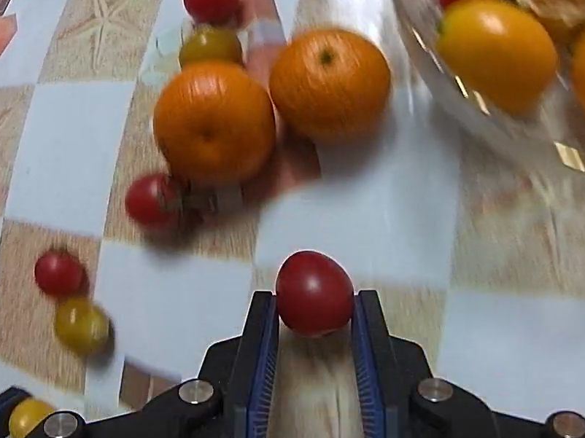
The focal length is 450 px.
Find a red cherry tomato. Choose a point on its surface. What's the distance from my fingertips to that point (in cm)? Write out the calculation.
Where the fingertips would meet: at (316, 317), depth ≈ 12.9 cm
Red cherry tomato: at (313, 293), depth ≈ 11.3 cm
Forward = object depth - fingertip depth = 11.3 - 12.9 = -1.6 cm
Right of the fingertips ≈ -0.1 cm
Down from the fingertips ≈ -1.1 cm
Straight-line distance = sqrt(forward^2 + right^2 + down^2) = sqrt((-1.6)^2 + (-0.1)^2 + (-1.1)^2) = 1.9 cm
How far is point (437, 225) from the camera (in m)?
0.135
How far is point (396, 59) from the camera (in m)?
0.150
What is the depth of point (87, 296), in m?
0.154
